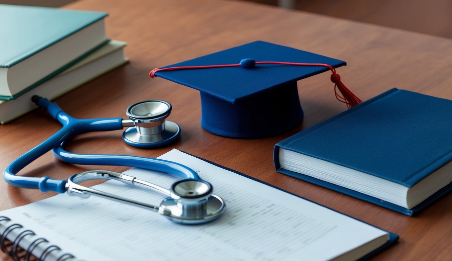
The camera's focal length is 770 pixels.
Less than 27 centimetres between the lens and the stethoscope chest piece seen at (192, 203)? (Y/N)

N

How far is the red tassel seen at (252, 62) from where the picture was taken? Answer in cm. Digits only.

74.4

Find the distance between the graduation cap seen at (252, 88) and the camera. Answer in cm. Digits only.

69.2

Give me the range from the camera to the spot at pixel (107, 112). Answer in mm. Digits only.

824

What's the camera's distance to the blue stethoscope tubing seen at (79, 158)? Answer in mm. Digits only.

693

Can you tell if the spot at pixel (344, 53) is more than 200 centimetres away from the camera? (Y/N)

N

